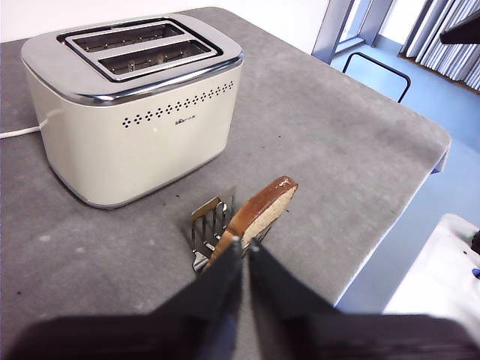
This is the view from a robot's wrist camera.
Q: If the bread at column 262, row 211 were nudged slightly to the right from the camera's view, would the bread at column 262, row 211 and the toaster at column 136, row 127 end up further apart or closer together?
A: further apart
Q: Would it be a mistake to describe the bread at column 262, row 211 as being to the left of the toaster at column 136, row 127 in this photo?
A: yes
